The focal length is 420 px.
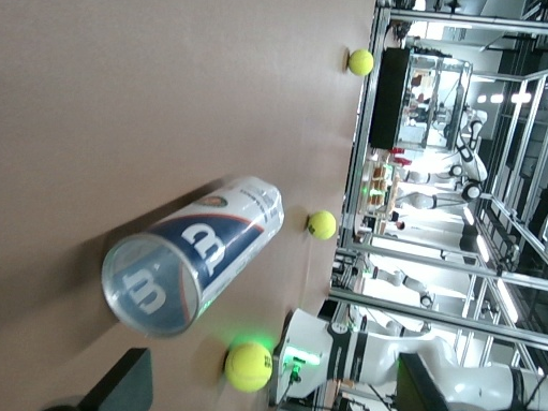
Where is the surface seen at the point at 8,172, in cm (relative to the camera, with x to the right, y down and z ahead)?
(-13.0, -1.6, 21.2)

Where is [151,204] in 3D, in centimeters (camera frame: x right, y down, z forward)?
(-9.7, -0.1, 33.9)

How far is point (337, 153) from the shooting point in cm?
121.9

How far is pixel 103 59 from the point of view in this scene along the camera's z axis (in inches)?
10.22

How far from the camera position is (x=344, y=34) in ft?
3.25

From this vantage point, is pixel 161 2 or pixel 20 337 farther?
pixel 161 2

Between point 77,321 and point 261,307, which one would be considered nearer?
point 77,321

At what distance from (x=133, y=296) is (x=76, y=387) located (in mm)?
71

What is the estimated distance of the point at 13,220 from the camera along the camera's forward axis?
0.718 ft

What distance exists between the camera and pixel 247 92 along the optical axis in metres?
0.49

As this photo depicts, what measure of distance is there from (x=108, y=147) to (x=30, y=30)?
0.08 m

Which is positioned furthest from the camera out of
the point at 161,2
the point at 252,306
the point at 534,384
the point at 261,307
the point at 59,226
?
the point at 534,384

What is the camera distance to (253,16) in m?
0.46

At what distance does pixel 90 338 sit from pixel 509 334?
5.131ft

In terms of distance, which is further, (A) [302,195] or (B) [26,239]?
(A) [302,195]

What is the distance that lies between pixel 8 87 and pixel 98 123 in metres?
0.06

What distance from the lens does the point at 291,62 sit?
0.62 metres

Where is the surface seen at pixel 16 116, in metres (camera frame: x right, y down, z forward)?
(-0.125, -0.043, 0.211)

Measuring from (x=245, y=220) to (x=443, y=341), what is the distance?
0.76 metres

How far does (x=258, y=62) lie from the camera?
1.649ft

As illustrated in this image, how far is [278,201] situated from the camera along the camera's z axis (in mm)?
440

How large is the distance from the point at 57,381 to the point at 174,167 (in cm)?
17.9

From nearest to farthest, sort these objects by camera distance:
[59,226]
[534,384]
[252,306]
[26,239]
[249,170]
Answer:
[26,239]
[59,226]
[249,170]
[252,306]
[534,384]
